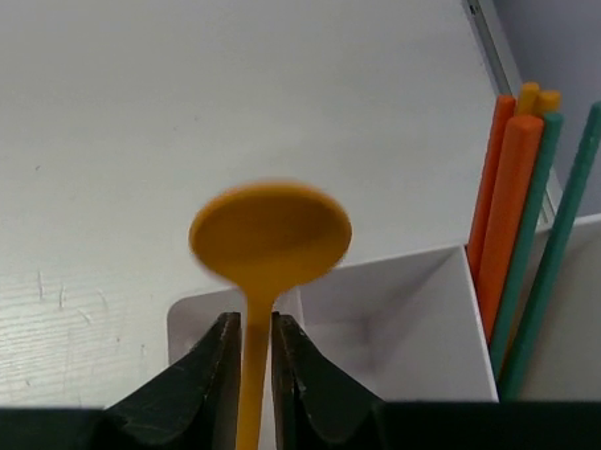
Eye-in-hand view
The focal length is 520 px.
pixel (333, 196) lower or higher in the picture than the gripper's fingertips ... Higher
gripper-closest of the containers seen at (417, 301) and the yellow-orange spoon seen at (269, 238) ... The yellow-orange spoon
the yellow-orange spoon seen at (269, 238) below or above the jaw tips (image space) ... Above
